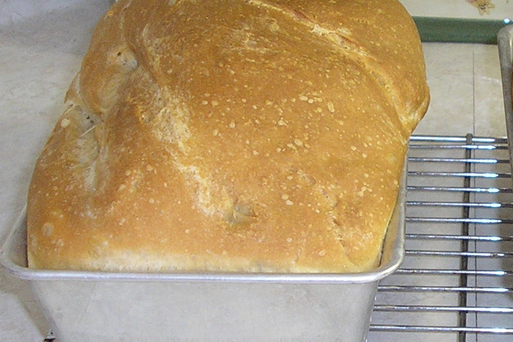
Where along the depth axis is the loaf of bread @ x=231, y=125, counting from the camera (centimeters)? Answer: 53.8 cm
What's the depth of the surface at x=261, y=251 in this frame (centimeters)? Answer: 52.1 cm
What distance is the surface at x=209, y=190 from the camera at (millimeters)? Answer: 529 mm
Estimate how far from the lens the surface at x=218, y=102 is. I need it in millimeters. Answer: 542 mm
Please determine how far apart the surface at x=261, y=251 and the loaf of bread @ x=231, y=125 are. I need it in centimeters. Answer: 4.8 cm
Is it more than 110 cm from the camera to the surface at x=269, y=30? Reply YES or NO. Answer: NO
